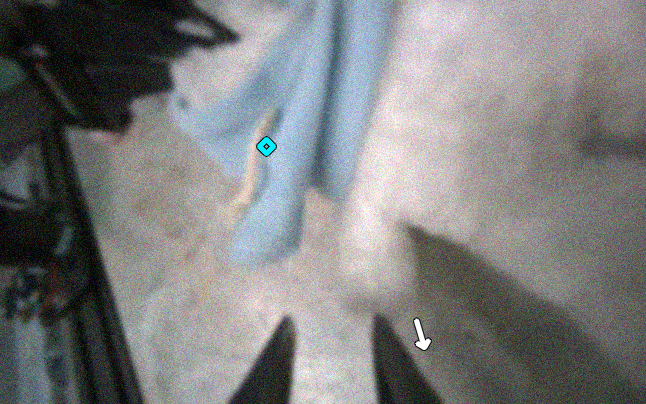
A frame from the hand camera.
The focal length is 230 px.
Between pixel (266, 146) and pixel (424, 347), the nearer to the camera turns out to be pixel (266, 146).
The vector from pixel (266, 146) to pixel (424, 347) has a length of 16.8cm.
